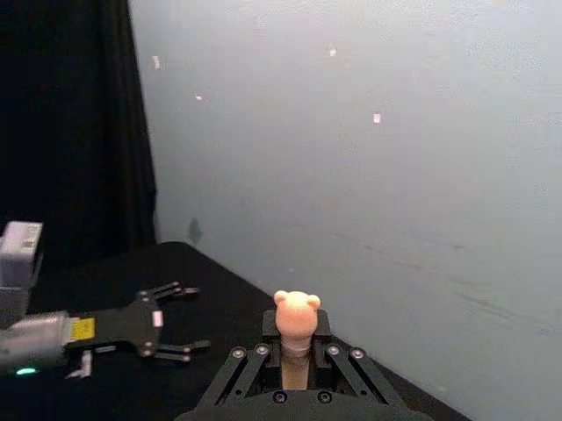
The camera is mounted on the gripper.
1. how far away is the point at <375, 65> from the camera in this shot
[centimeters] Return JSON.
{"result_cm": 43.6}
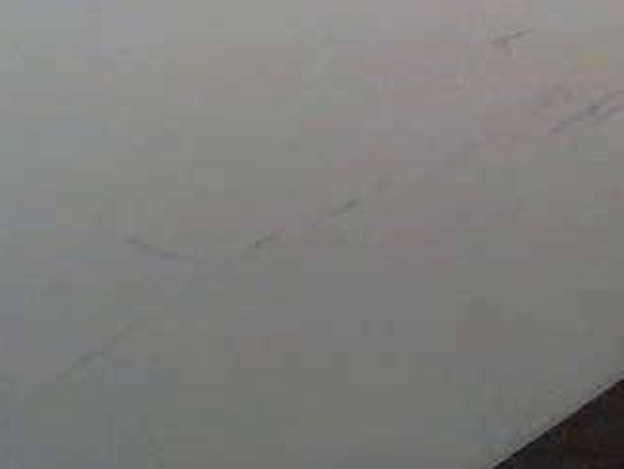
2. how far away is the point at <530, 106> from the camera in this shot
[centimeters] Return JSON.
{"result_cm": 39.7}
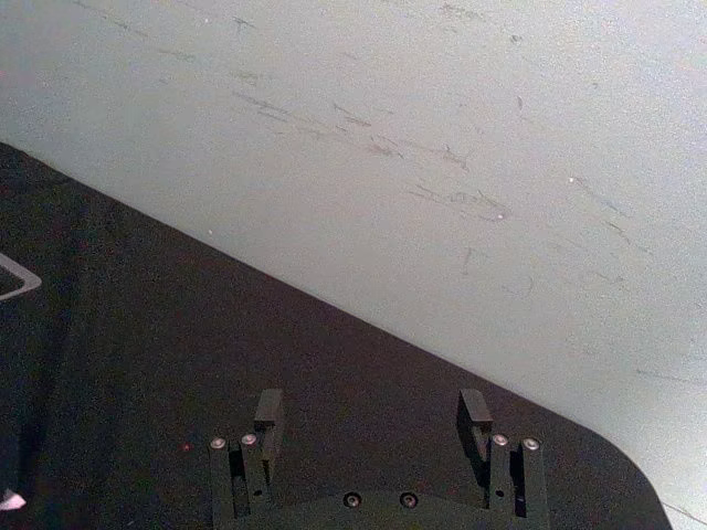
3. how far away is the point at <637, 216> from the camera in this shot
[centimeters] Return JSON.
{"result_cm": 35.0}
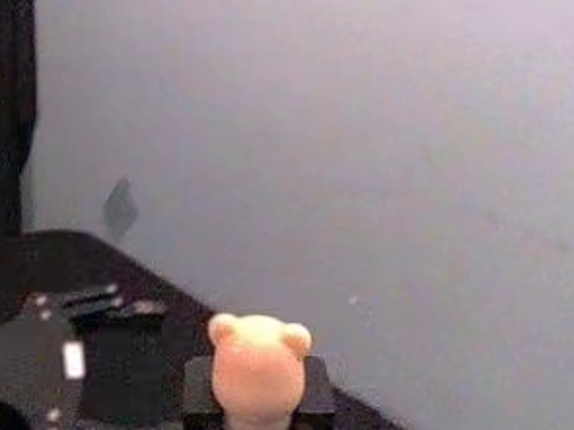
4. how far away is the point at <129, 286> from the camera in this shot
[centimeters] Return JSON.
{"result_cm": 77.0}
